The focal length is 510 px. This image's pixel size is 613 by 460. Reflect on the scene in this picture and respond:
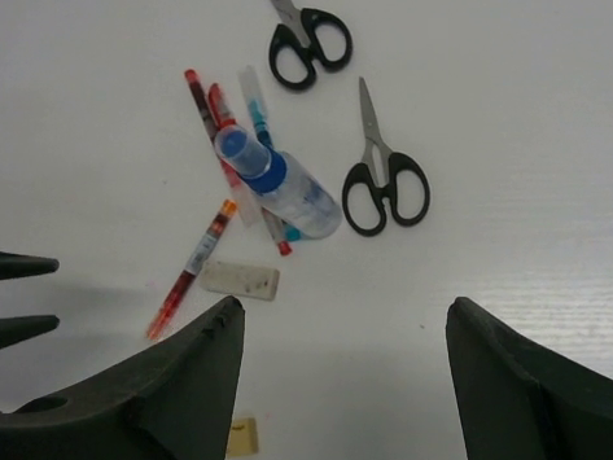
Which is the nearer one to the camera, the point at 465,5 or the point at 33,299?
the point at 465,5

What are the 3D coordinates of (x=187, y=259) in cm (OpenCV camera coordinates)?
(-8.5, 2.1, 37.5)

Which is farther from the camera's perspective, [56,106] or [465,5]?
[56,106]

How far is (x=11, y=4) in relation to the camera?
1.655ft

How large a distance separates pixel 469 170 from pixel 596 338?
125mm

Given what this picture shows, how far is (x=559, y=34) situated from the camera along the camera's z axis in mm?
321

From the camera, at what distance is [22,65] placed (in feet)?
1.572

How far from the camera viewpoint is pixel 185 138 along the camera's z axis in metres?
0.401

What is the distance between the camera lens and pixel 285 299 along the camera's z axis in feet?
1.123

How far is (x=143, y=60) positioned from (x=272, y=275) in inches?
8.86

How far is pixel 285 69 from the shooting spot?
384mm

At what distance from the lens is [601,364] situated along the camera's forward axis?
269 mm

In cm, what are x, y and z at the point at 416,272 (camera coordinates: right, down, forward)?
(7.0, 2.7, 31.7)

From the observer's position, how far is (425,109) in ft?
1.116

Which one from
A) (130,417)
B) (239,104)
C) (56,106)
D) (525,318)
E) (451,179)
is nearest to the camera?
(130,417)

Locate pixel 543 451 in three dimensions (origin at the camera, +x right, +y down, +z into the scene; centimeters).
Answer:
(3.5, 3.3, 7.3)

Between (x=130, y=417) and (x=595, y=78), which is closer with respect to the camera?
(x=130, y=417)

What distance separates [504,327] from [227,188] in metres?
0.289

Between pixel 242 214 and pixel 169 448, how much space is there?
0.283 meters

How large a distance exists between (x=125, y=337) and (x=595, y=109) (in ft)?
1.160

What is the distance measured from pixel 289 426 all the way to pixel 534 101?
0.852 feet

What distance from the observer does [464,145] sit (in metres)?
0.325

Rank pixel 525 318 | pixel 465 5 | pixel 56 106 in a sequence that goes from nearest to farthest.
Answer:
pixel 525 318 < pixel 465 5 < pixel 56 106
